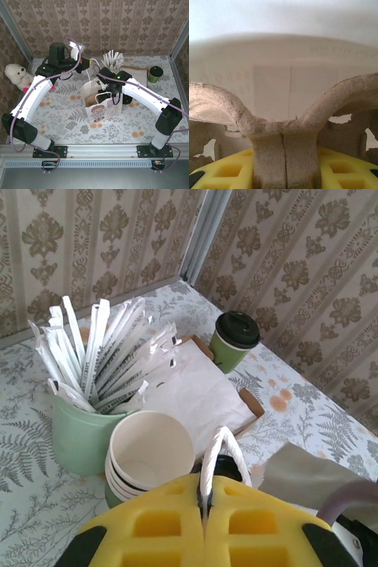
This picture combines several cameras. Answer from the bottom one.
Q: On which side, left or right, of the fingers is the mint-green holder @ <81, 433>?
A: left
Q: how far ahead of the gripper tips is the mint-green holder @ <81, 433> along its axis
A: roughly 20.9 centimeters
